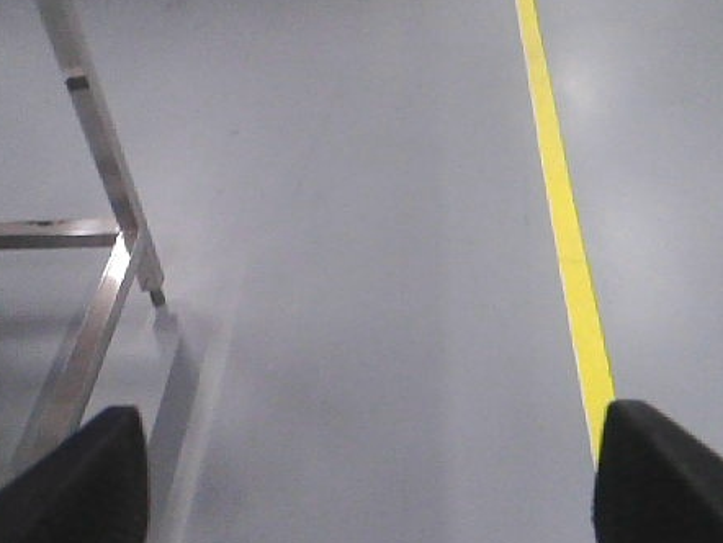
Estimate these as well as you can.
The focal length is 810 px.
[INFO] the point at (x=26, y=352)/the point at (x=462, y=95) closer to camera: The point at (x=26, y=352)
[INFO] the point at (x=661, y=64) or the point at (x=663, y=226) farther away: The point at (x=661, y=64)
[INFO] the point at (x=653, y=25) vs the point at (x=651, y=262) nearer: The point at (x=651, y=262)
[INFO] measured depth of the point at (x=149, y=148): 6.4 ft
[INFO] straight-line distance the point at (x=149, y=148) to the point at (x=26, y=352): 2.1 ft
[INFO] range the point at (x=651, y=262) to the point at (x=653, y=25): 3.2 ft
[INFO] true distance the point at (x=661, y=64) to the point at (x=663, y=226): 2.2 ft
